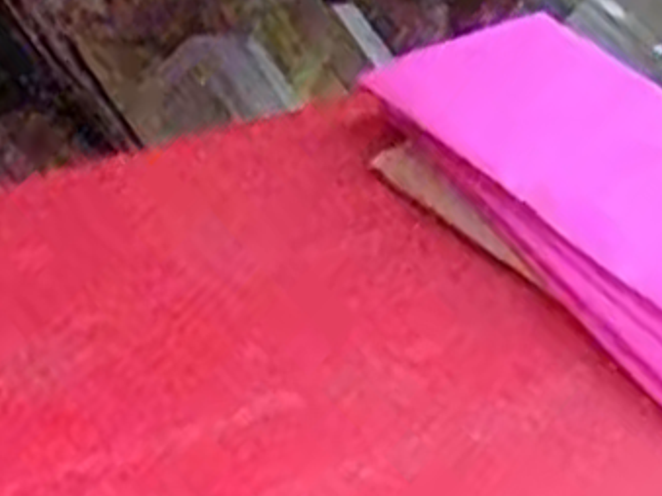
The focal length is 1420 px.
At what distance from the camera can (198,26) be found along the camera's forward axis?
1.332 meters

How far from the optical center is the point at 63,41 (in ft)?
4.249

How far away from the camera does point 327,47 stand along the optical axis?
133.8 cm

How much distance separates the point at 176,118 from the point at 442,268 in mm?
666

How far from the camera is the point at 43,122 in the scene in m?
1.326

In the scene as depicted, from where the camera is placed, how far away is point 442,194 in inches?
27.36

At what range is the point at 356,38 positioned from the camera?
1.335 m

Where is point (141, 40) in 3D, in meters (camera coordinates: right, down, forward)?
(-0.173, -0.191, 1.320)

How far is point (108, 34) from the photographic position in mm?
1307

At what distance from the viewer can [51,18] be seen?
128.6 centimetres

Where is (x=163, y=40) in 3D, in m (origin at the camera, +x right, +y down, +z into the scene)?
(-0.154, -0.192, 1.326)

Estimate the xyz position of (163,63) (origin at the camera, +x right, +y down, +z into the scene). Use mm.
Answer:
(-154, -171, 1325)

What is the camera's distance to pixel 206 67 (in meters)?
1.266
